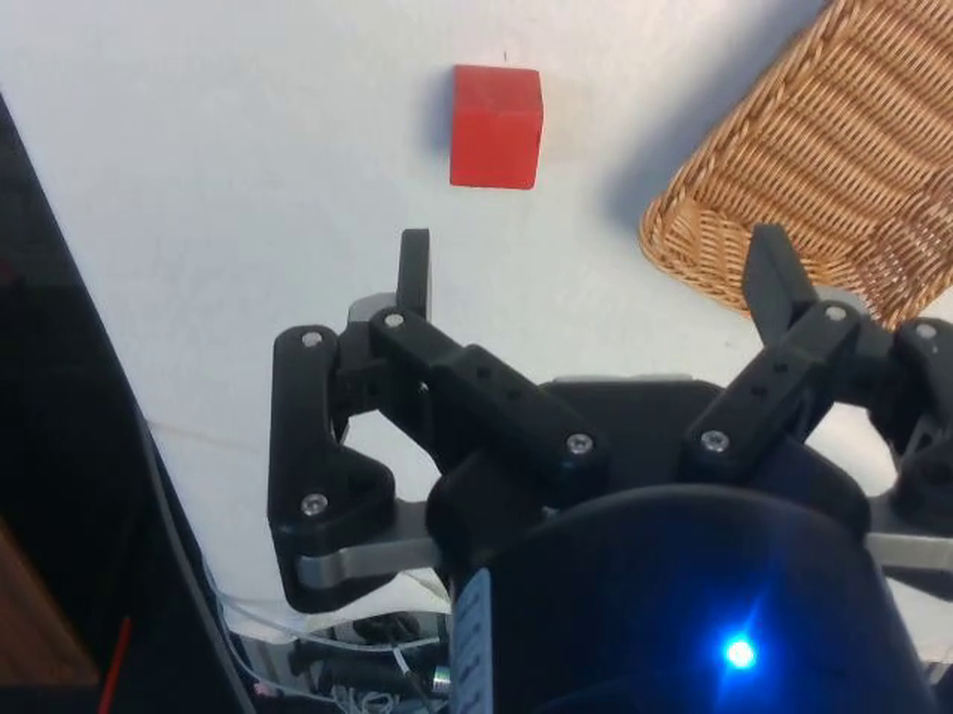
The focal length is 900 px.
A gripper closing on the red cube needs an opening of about 0.049 meters.
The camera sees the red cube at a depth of 0.494 meters.
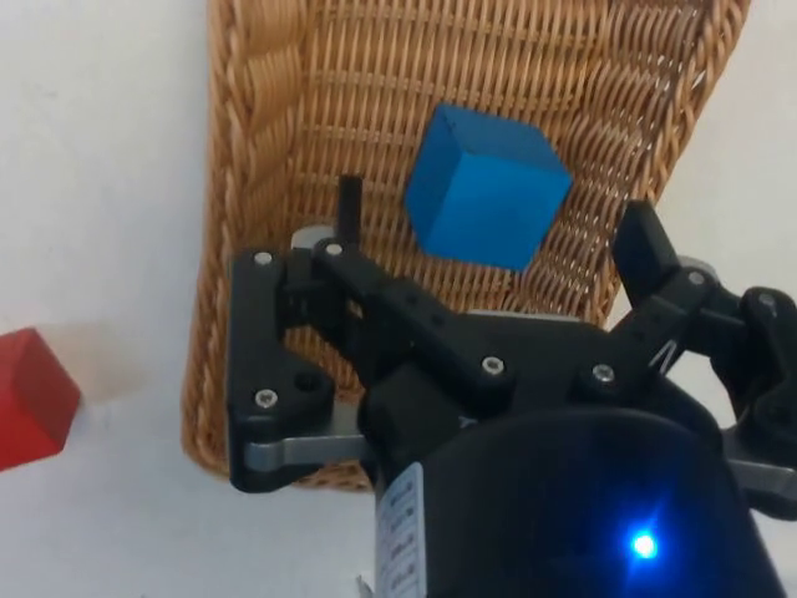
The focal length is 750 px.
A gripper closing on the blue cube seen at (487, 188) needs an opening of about 0.070 meters.
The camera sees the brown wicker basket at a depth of 0.311 meters.
